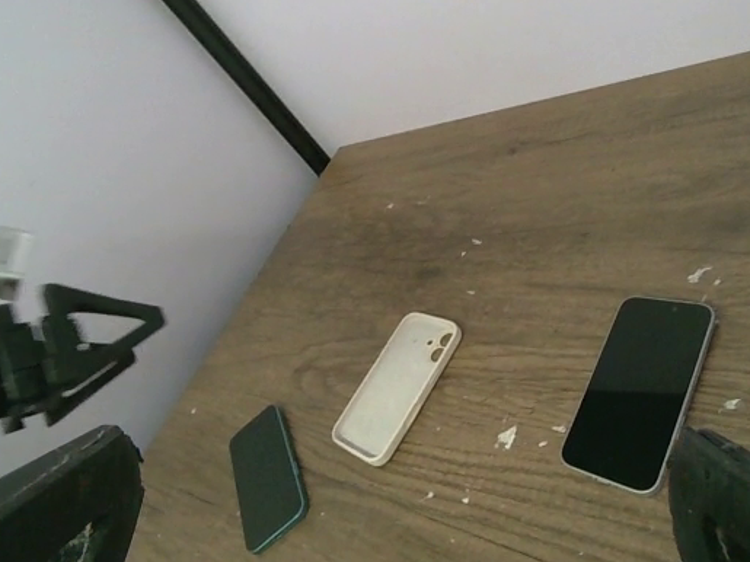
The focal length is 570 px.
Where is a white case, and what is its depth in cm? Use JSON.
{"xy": [399, 382], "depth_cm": 54.9}
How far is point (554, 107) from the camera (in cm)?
70.4
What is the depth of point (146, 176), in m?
0.810
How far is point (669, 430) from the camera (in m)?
0.375
